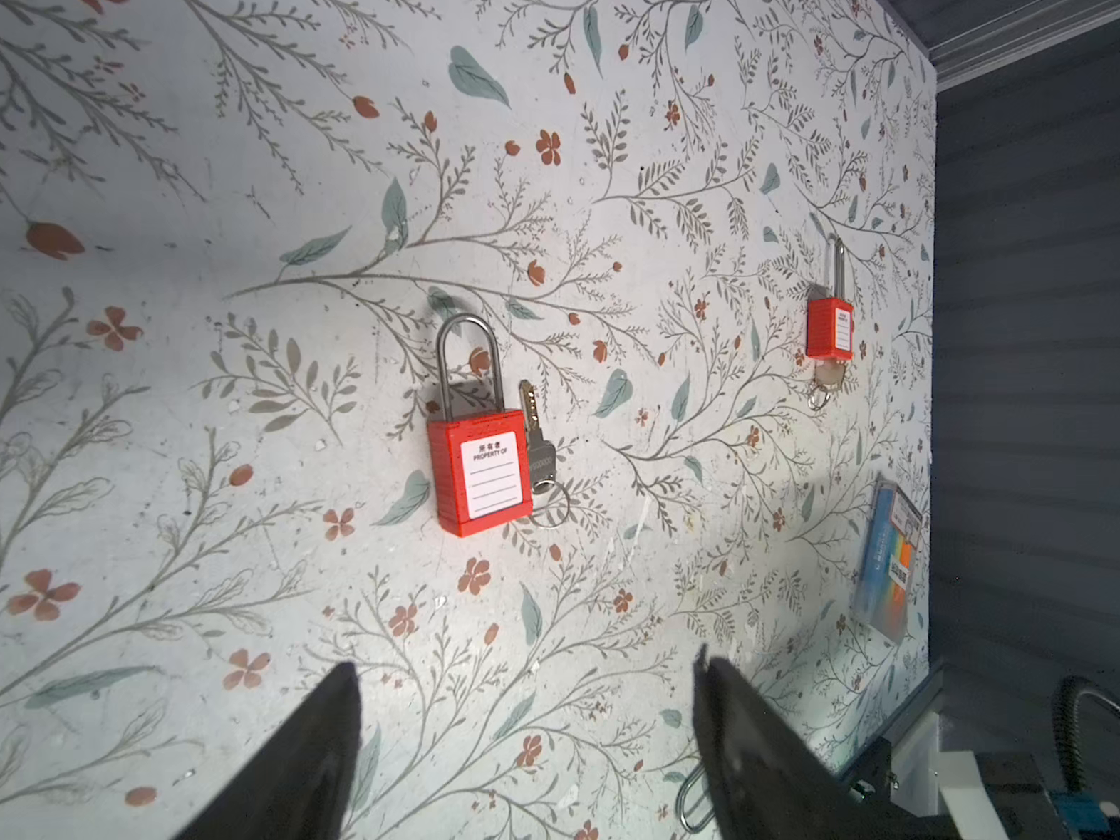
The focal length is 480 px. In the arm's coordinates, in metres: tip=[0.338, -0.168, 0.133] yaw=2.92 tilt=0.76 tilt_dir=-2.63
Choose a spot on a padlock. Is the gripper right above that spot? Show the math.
Padlock: pixel (479, 446)
Going straight down, the gripper lands at: (351, 556)
Gap right in the image ≈ 0.046 m
Gap up in the image ≈ 0.040 m
Image right, in the arm's axes = (cos(yaw), sin(yaw)) = (cos(2.92), sin(2.92)) = (-0.976, 0.220)
Image up, in the arm's axes = (-sin(yaw), cos(yaw)) = (-0.220, -0.976)
Move = gap right × image right + gap up × image up = 0.046 × (-0.976, 0.220) + 0.040 × (-0.220, -0.976) = (-0.054, -0.029) m
Goal = tip + move = (0.338, -0.168) + (-0.054, -0.029) = (0.284, -0.197) m
Distance to move = √((-0.054)² + (-0.029)²) = 0.061 m
Lined up (within 0.02 m)? 0.061 ≥ 0.02, so no
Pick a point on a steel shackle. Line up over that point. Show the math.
Steel shackle: pixel (459, 318)
Going straight down, the gripper lands at: (351, 556)
Gap right in the image ≈ 0.041 m
Gap up in the image ≈ 0.090 m
Image right, in the arm's axes = (cos(yaw), sin(yaw)) = (cos(2.92), sin(2.92)) = (-0.976, 0.220)
Image up, in the arm's axes = (-sin(yaw), cos(yaw)) = (-0.220, -0.976)
Move = gap right × image right + gap up × image up = 0.041 × (-0.976, 0.220) + 0.090 × (-0.220, -0.976) = (-0.060, -0.079) m
Goal = tip + move = (0.338, -0.168) + (-0.060, -0.079) = (0.278, -0.247) m
Distance to move = √((-0.060)² + (-0.079)²) = 0.099 m
Lined up already (within 0.02 m)? 0.099 ≥ 0.02, so no
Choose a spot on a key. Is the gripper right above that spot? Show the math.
Key: pixel (545, 452)
Going straight down, the gripper lands at: (351, 556)
Gap right in the image ≈ 0.095 m
Gap up in the image ≈ 0.035 m
Image right, in the arm's axes = (cos(yaw), sin(yaw)) = (cos(2.92), sin(2.92)) = (-0.976, 0.220)
Image up, in the arm's axes = (-sin(yaw), cos(yaw)) = (-0.220, -0.976)
Move = gap right × image right + gap up × image up = 0.095 × (-0.976, 0.220) + 0.035 × (-0.220, -0.976) = (-0.100, -0.013) m
Goal = tip + move = (0.338, -0.168) + (-0.100, -0.013) = (0.238, -0.181) m
Distance to move = √((-0.100)² + (-0.013)²) = 0.101 m
Lined up (within 0.02 m)? 0.101 ≥ 0.02, so no
